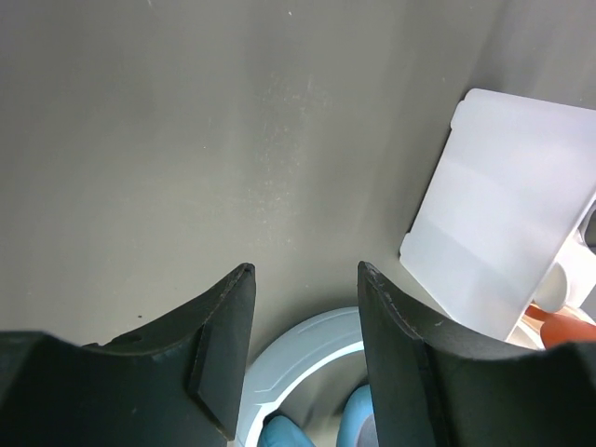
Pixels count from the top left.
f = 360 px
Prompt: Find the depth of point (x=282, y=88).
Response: 7.7 inches

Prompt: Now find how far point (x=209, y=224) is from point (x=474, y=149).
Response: 6.8 inches

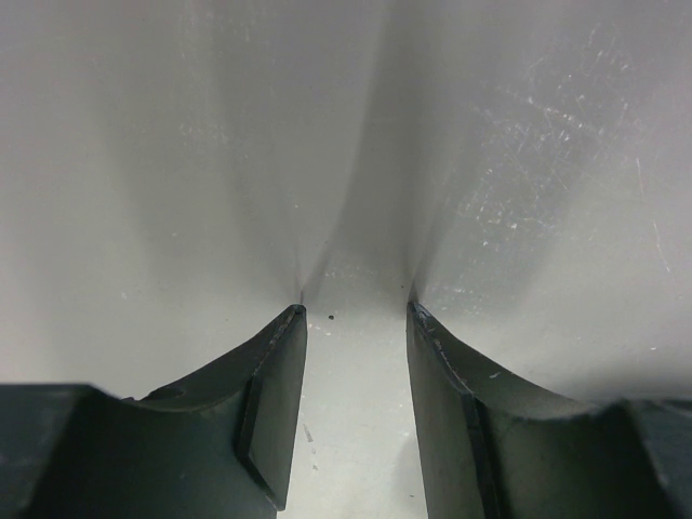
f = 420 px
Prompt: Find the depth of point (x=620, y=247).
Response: 4.9 inches

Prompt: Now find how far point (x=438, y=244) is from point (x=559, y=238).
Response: 1.4 inches

